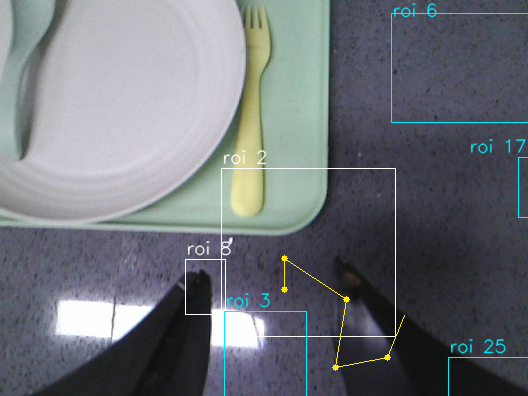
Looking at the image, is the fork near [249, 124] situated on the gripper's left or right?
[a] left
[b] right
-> [a]
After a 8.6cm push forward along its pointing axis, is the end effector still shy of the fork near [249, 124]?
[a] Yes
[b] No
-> [a]
